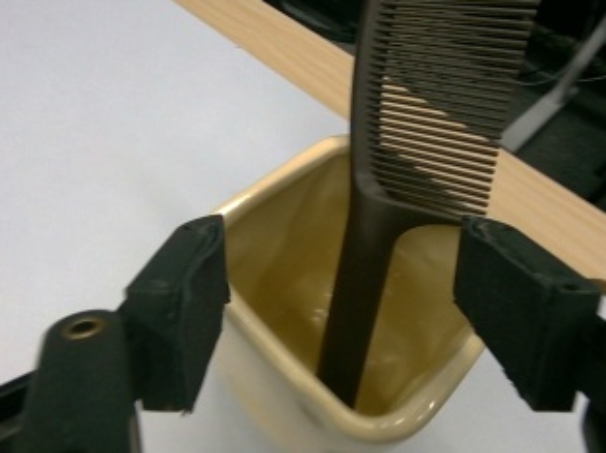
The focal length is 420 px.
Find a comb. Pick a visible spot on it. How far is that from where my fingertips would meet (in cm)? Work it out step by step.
Where the fingertips would meet: pixel (340, 244), depth ≈ 11.2 cm
Comb: pixel (442, 37), depth ≈ 10.4 cm
Forward = object depth - fingertip depth = 10.4 - 11.2 = -0.8 cm
Right of the fingertips ≈ 2.5 cm
Down from the fingertips ≈ -5.2 cm
Total distance = √(forward² + right² + down²) = √((-0.8)² + 2.5² + (-5.2)²) = 5.8 cm
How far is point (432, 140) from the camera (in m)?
0.113
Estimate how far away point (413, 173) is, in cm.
11.7
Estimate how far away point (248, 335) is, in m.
0.092
